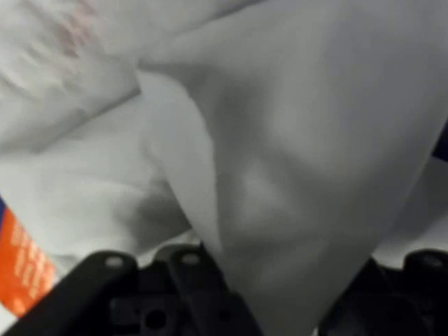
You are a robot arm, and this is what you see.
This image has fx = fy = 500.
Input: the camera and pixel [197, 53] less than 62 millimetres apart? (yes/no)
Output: no
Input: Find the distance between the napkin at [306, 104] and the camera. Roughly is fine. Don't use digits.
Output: one hundred thirty-nine millimetres
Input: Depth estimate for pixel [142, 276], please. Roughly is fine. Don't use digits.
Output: one hundred twenty-four millimetres
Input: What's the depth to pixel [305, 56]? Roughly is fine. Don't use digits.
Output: one hundred thirty-nine millimetres
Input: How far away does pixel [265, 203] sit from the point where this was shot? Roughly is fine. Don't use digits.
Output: one hundred thirty-four millimetres
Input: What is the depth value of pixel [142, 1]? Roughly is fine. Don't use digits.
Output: one hundred forty-six millimetres
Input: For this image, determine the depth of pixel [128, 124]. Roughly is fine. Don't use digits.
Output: one hundred fifty-two millimetres
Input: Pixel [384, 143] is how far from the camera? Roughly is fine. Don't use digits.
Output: one hundred forty-one millimetres
